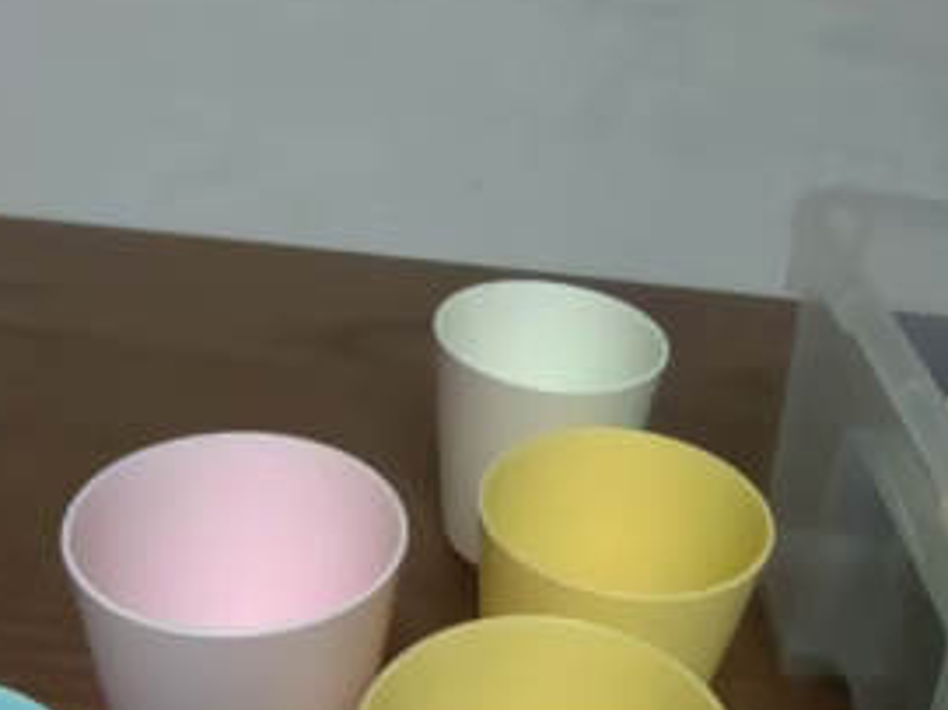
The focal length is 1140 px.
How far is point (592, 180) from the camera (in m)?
0.580
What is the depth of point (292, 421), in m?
0.450
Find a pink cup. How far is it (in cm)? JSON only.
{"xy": [232, 540], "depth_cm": 29.5}
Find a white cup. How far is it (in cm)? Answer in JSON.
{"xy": [550, 351], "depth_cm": 39.0}
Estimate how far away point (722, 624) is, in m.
0.279
